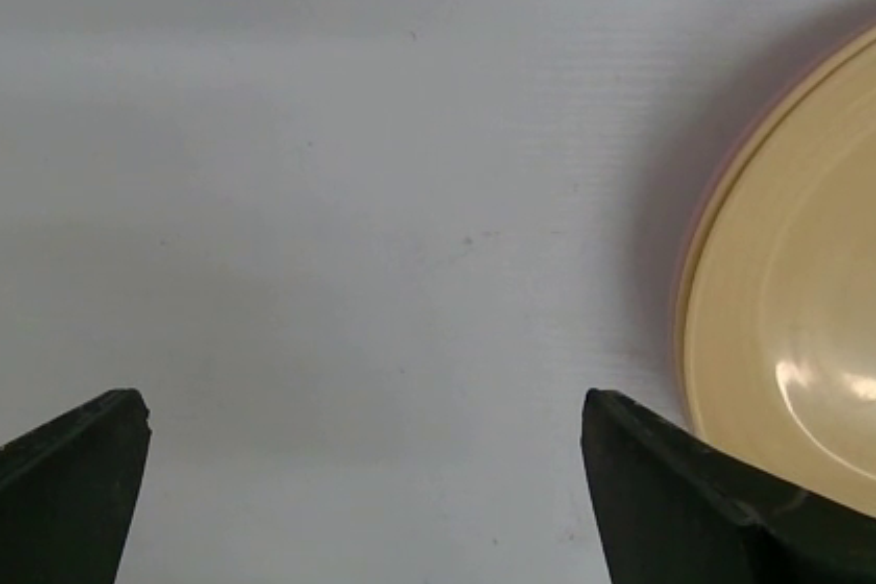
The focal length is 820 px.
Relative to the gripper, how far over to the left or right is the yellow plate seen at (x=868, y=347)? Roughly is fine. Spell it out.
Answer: Right by sixteen centimetres.
